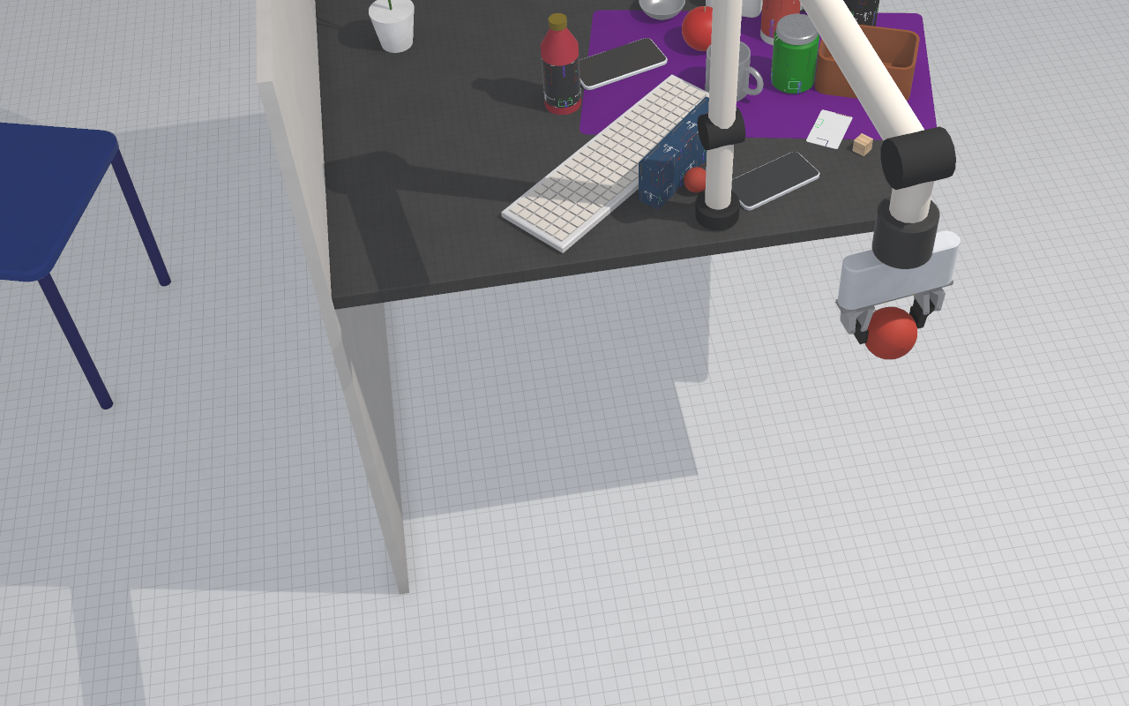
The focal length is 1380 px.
From where this photo was taken, how far away is the box at (672, 160)?
2.15 m
Give me the depth of the keyboard at (601, 168).
2.23 m
Roughly how far is the jar at (795, 54) from the spot at (26, 456) in the actual scene?
1.88 m
what's the real distance the card at (829, 129) to the spot at (56, 626)
1.78 m
Find the real distance, not the image one, between the box at (672, 160) and the keyboard at (601, 168).
0.14 m
Please determine how far apart the spot at (571, 176) and the spot at (250, 40) are.
2.05 m
What's the distance between the spot at (895, 401) and the spot at (788, 571)?
0.50 m
Give me the difference in range between the spot at (250, 40) and the spot at (569, 97), the first being farther.
1.63 m
